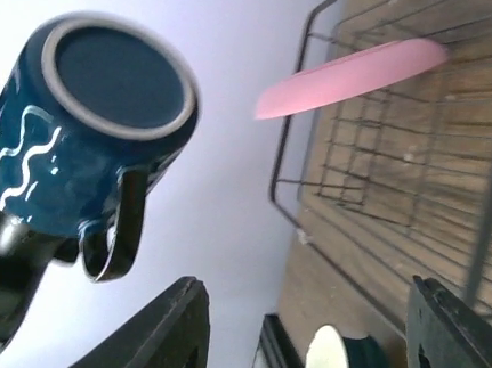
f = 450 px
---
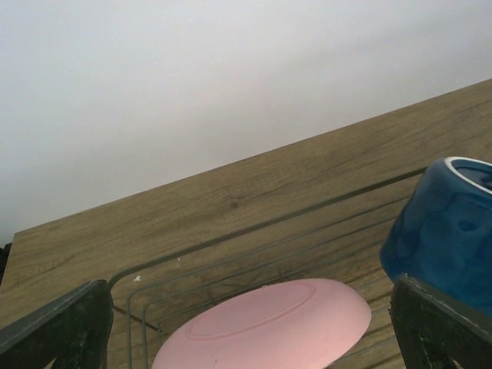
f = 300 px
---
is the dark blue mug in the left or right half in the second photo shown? right
